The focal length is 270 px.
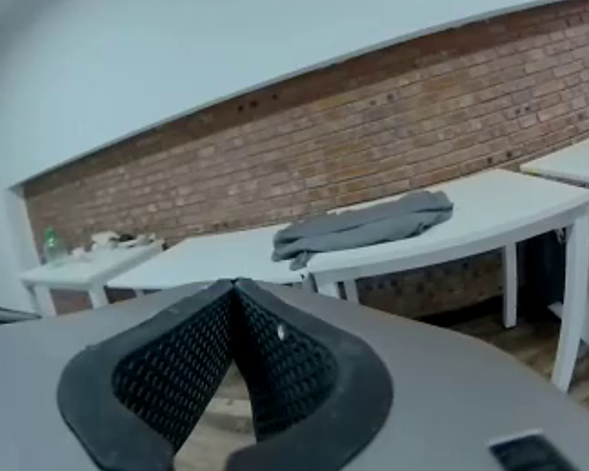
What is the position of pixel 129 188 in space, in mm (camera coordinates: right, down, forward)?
(-1042, -256, 1538)

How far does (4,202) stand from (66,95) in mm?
1362

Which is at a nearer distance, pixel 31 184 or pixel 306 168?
pixel 306 168

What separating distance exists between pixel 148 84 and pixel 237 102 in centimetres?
52.0

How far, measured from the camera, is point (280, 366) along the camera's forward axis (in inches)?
3.70

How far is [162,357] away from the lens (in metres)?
0.076

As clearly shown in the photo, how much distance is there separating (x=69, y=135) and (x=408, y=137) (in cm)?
204.7

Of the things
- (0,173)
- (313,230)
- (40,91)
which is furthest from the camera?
(0,173)

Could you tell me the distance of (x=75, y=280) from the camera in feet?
3.415

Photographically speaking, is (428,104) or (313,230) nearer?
(313,230)

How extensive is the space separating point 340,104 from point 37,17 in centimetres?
249.6

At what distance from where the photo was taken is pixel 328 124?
1.250 metres

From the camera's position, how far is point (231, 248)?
115.6 cm

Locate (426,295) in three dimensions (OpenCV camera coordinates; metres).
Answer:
(0.666, 0.323, 1.431)

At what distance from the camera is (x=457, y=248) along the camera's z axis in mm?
690

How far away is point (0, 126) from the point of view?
4.871 feet

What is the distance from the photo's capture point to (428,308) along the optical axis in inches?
57.16

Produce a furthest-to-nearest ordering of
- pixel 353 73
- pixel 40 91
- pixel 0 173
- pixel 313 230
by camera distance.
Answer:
1. pixel 0 173
2. pixel 40 91
3. pixel 353 73
4. pixel 313 230

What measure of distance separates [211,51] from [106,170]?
3.636ft

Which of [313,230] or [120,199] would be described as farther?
[120,199]

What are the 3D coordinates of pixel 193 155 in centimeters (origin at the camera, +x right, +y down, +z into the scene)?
(-55.4, -42.8, 140.3)

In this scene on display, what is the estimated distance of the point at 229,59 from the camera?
3.546ft

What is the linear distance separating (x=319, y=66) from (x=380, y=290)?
1.125 m
